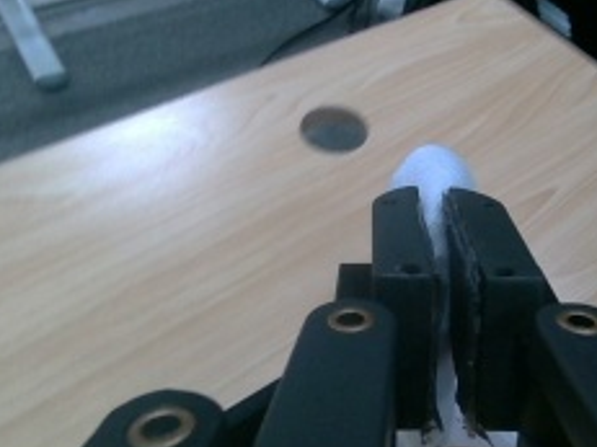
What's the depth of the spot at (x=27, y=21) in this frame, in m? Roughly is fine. The spot at (x=27, y=21) sits about 1.70 m away.
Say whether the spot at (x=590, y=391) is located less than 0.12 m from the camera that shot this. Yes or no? Yes
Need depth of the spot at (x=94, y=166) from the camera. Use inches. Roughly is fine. Depth: 16 in.
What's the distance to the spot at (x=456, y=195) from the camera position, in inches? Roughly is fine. I'd estimate 4 in.
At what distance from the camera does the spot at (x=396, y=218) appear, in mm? Looks like 101 mm.
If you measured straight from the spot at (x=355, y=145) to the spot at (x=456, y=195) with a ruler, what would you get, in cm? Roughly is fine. Just about 31 cm.
